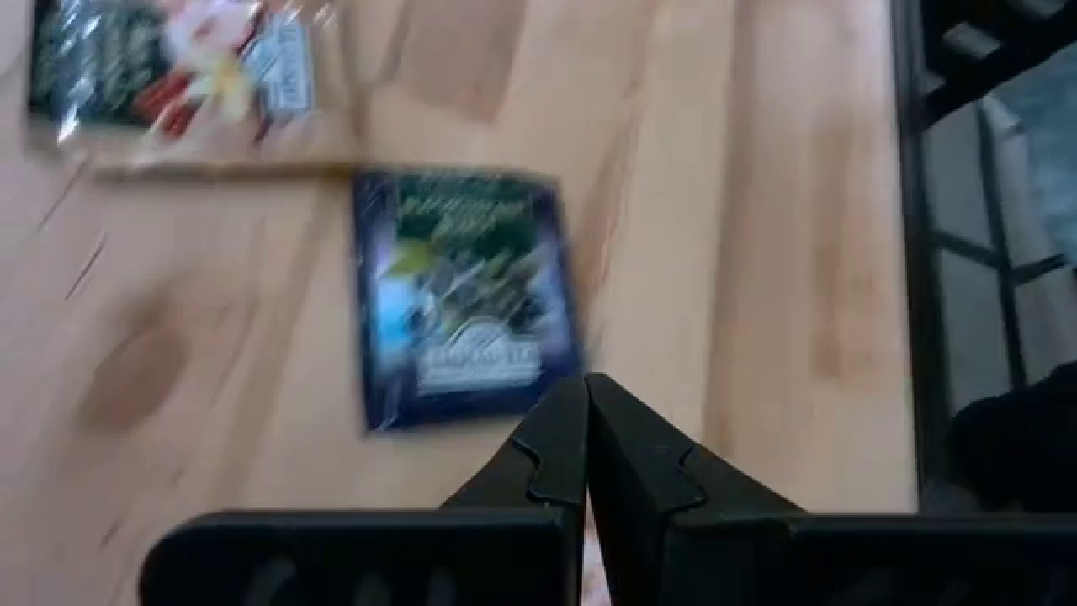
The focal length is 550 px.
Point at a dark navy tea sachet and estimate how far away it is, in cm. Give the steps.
Pixel: (465, 297)
Edge pixels: (462, 171), (474, 414)
Apparent size = √((474 − 462)² + (414 − 171)²) = 243 px
Actual size ≈ 7.1 cm
Depth = focal length × actual size ÷ apparent size = 550 × 7.1 ÷ 243 = 16.1 cm
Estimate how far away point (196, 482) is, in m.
0.123
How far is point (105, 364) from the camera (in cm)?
12.3
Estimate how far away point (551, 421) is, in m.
0.081
